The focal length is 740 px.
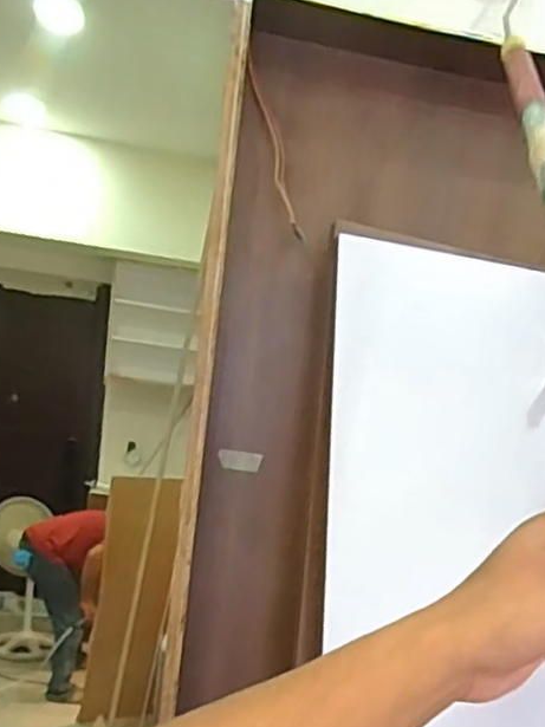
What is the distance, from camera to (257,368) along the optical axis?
1.010 m

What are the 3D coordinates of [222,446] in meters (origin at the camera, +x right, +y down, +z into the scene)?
(-0.067, 0.117, 1.005)

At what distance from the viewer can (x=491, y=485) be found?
914 mm

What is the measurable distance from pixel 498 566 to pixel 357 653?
0.089 metres

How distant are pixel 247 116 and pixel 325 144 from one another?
103 mm

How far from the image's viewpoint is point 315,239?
100.1 centimetres

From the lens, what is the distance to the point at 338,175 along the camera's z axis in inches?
40.26

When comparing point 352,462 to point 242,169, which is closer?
point 352,462

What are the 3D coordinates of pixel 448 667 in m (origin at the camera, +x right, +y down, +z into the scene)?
(0.089, 0.152, 0.344)

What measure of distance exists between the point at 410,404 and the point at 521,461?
16.5cm

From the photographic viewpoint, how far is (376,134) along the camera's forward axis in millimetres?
1032

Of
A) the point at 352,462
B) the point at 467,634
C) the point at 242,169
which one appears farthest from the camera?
the point at 242,169

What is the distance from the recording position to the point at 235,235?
3.314 ft

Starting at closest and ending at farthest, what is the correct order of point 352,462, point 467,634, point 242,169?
point 467,634
point 352,462
point 242,169

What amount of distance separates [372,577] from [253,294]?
1.312 ft

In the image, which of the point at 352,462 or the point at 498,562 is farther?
the point at 352,462

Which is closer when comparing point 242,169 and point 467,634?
point 467,634

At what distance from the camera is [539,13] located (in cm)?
95.0

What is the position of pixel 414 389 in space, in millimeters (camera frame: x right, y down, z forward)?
(177, 38, 924)

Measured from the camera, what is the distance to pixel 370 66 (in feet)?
3.389

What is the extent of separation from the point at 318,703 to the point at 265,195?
30.87 inches

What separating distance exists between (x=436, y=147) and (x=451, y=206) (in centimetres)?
7.4

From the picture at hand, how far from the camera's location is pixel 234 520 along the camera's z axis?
997 mm
